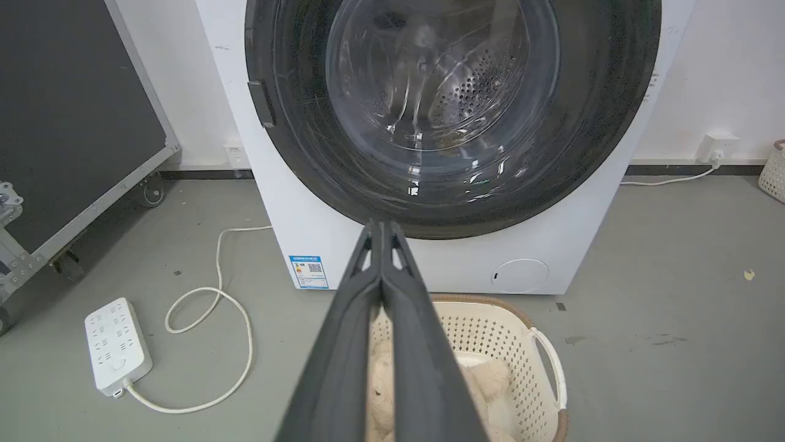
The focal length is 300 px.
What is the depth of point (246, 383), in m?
0.572
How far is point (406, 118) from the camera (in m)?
0.483
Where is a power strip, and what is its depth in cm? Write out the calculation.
Location: (121, 360)
Opposite edges: (90, 357), (143, 339)
Span in pixels = sqrt((143 - 90)^2 + (357 - 339)^2) = 56 px
True span: about 11.0 cm
Distance from the camera = focal length * true span / span in pixels = 300 * 11.0 / 56 = 58.9 cm
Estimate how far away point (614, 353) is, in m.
0.579
